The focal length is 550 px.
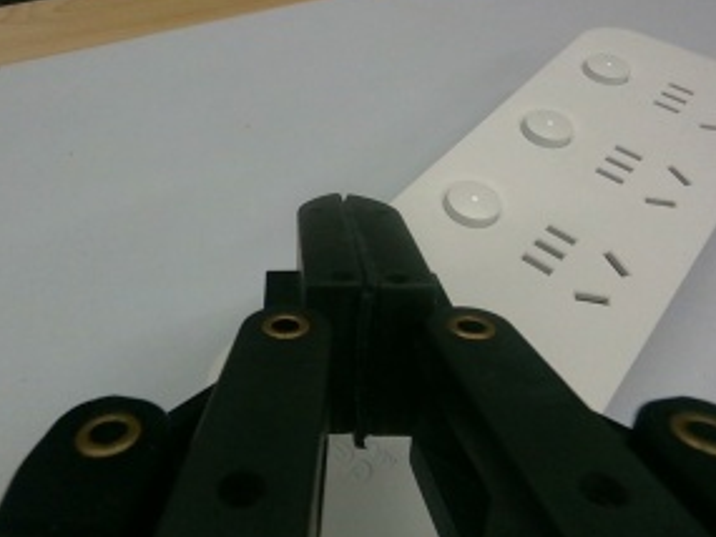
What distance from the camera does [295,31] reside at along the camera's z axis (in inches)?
10.06

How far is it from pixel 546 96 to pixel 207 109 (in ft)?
0.413

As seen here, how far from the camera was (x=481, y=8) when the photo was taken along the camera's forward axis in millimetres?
278

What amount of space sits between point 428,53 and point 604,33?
0.238 ft

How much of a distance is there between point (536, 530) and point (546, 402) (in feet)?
0.054

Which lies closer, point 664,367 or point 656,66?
point 664,367

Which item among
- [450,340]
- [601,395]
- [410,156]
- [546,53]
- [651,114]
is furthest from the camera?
[546,53]

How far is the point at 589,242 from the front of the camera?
0.470 feet

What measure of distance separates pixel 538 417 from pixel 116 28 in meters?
0.293

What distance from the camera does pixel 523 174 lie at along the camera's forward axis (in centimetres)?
15.8

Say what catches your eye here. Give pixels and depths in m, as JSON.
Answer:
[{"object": "power strip", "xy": [576, 219], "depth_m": 0.148}]

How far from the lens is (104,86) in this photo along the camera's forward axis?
21.9 centimetres

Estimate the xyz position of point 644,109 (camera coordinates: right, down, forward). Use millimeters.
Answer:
(90, -50, 180)

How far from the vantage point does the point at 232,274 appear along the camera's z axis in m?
0.165

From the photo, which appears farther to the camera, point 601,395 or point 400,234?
point 601,395

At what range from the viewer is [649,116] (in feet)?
0.584

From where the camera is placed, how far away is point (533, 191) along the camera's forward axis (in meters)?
0.153

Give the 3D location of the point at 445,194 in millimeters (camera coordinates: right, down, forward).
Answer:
(23, -20, 148)
